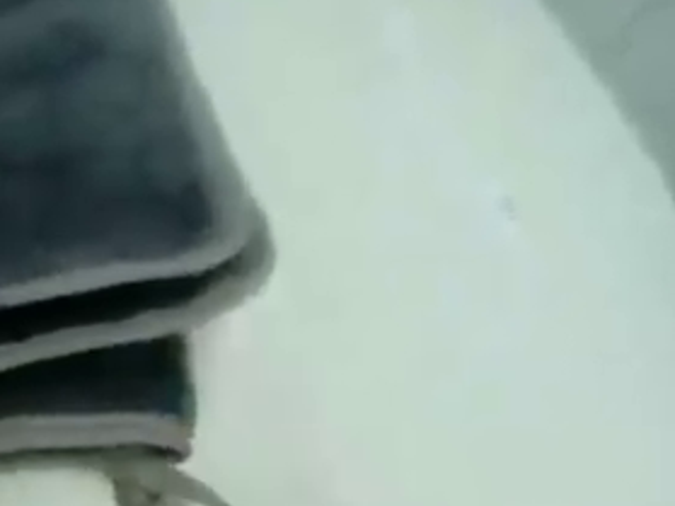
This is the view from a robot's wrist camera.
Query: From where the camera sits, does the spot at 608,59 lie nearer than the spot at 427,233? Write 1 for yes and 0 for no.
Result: 0
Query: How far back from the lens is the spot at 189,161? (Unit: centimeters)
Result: That's 13.4 centimeters.
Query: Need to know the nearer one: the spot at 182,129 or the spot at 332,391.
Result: The spot at 182,129 is nearer.
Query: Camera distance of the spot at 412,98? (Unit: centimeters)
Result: About 30.6 centimeters.
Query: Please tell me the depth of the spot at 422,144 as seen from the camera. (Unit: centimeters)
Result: Close to 28.3 centimeters.
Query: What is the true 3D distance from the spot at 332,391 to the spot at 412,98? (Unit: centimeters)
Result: Around 20.1 centimeters.
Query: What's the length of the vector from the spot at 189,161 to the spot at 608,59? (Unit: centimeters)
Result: It comes to 255.3 centimeters.
